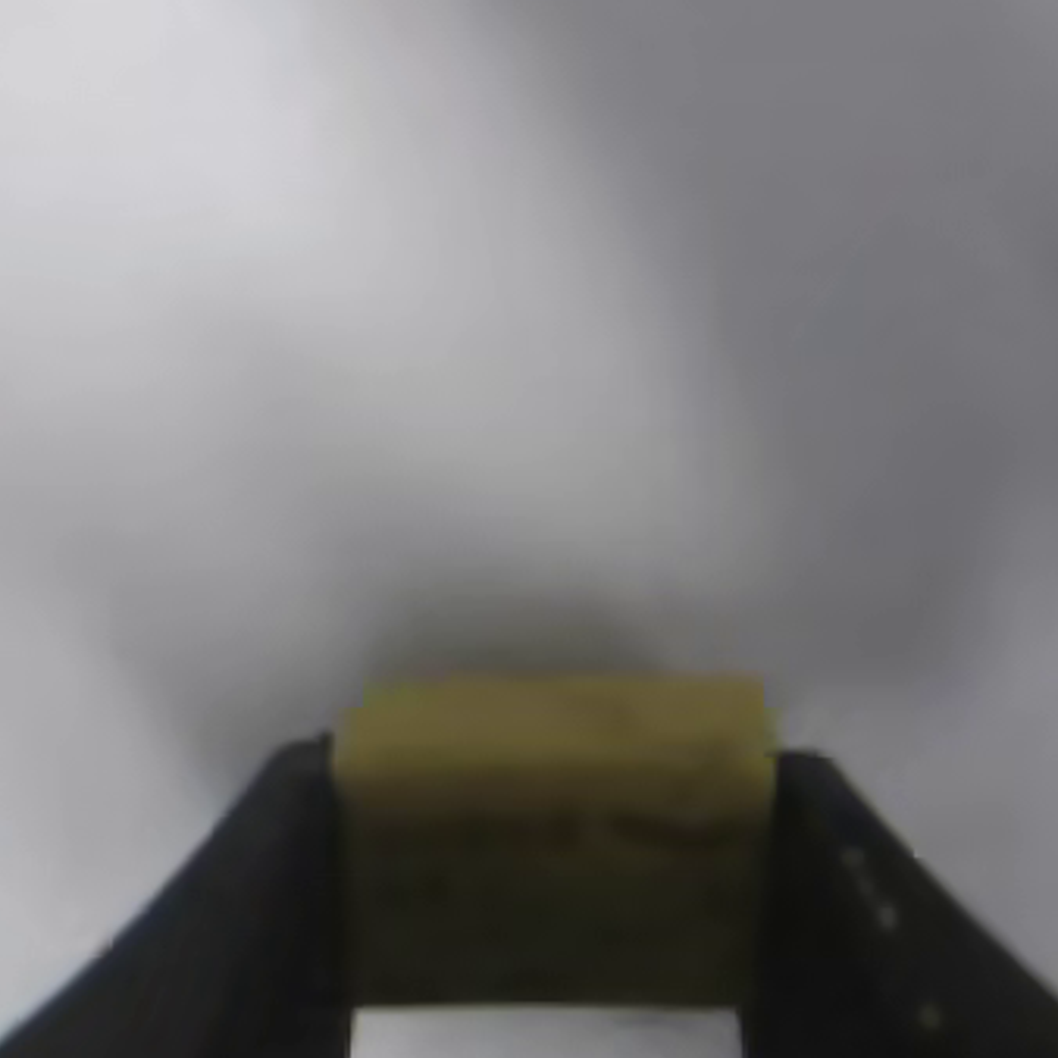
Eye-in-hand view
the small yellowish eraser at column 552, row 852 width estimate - 0.03 m
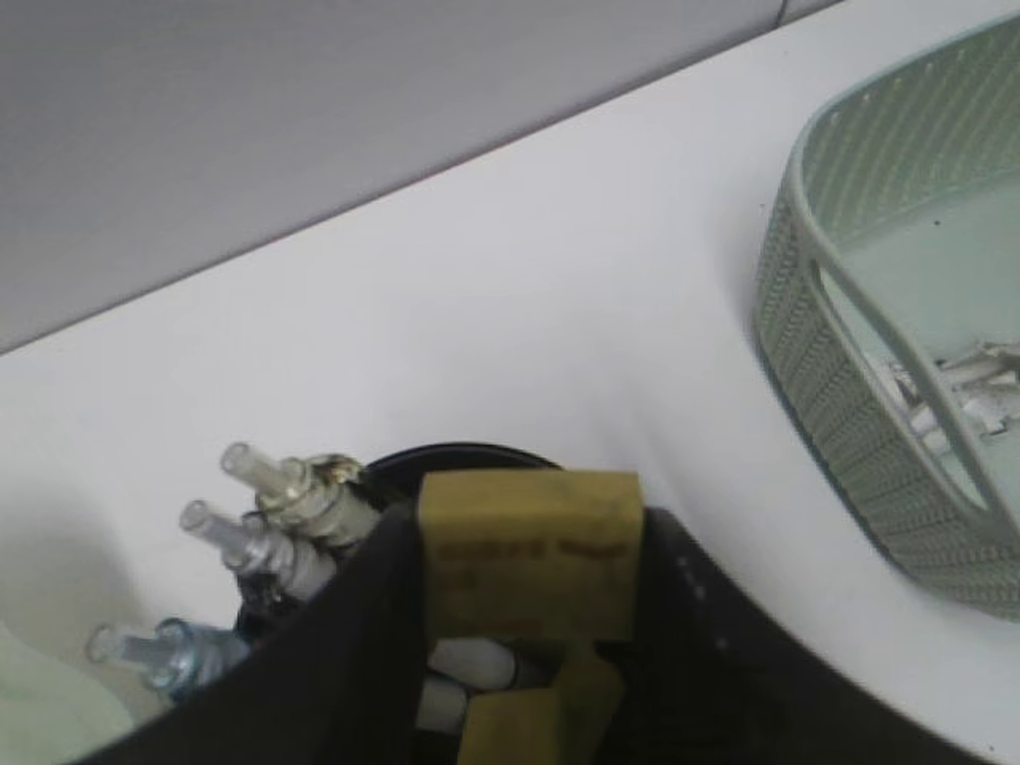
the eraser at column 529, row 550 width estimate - 0.03 m
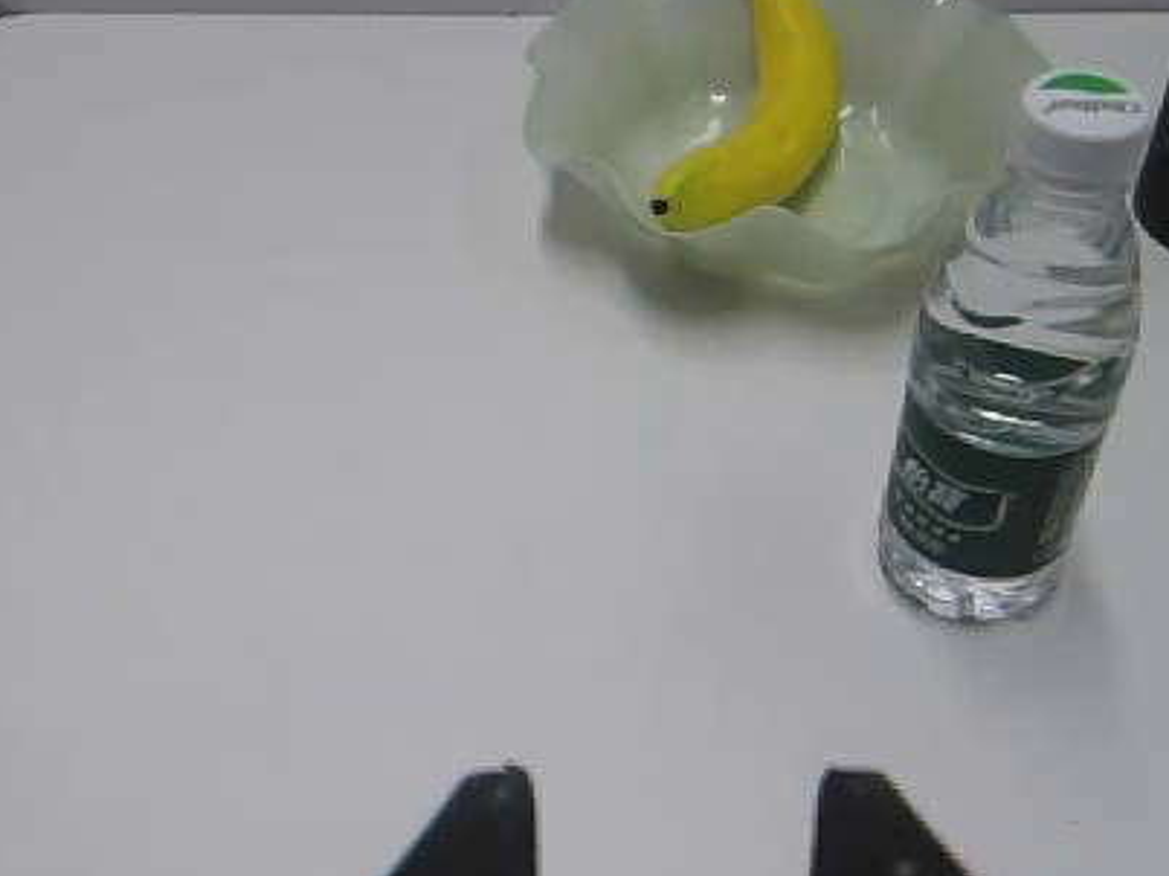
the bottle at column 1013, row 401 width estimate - 0.06 m
